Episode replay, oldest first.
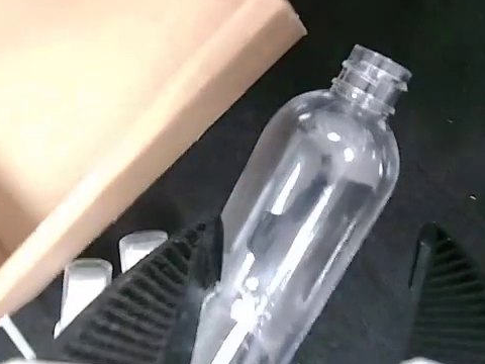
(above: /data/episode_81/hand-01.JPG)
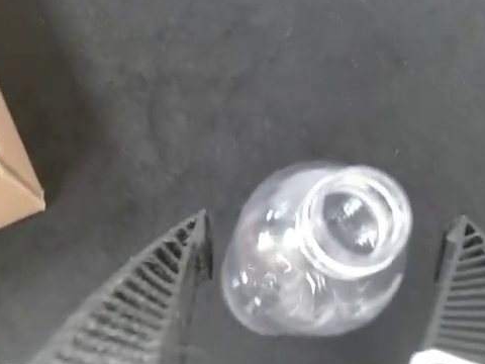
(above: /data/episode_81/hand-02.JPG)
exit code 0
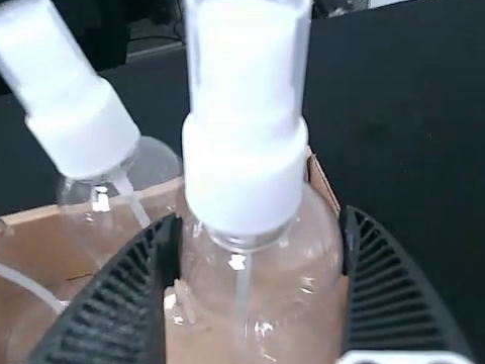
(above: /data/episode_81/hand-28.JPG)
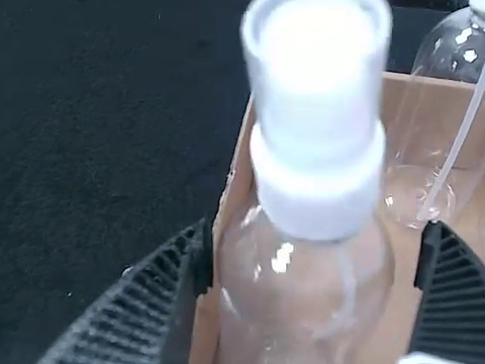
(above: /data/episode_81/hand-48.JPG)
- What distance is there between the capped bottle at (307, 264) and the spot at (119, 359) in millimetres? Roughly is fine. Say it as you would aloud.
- Forty-eight millimetres.
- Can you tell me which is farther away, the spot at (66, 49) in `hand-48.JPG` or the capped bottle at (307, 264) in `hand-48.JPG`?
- The spot at (66, 49) in `hand-48.JPG`.
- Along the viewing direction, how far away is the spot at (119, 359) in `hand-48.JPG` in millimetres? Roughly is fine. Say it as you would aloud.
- Eighty-eight millimetres.
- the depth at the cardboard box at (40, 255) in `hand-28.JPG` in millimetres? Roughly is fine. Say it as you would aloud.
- Two hundred eight millimetres.
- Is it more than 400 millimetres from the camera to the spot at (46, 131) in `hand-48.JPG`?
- No.
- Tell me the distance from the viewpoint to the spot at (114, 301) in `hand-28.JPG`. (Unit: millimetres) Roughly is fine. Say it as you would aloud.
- One hundred millimetres.
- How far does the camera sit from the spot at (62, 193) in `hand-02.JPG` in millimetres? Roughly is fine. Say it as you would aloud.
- One hundred ninety-one millimetres.
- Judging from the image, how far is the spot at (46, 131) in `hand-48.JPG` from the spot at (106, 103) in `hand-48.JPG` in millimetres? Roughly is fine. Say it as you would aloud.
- Thirty-nine millimetres.
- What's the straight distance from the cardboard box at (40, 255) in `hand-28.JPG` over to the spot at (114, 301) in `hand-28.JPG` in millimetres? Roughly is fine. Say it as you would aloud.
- One hundred twenty-six millimetres.
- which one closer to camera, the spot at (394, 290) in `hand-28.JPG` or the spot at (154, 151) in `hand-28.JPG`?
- The spot at (394, 290) in `hand-28.JPG`.
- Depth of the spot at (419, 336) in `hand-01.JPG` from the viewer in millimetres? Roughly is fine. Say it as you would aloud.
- Eighty-six millimetres.
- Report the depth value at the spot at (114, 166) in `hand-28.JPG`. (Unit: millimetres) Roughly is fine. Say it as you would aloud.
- One hundred twenty-five millimetres.
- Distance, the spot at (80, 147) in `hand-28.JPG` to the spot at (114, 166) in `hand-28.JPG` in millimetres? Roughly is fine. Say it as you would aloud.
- Eleven millimetres.
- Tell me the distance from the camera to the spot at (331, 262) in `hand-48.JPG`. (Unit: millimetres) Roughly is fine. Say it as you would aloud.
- One hundred thirteen millimetres.
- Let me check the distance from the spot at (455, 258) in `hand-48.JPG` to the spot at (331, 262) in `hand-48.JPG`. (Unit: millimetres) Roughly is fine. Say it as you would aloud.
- Twenty-nine millimetres.
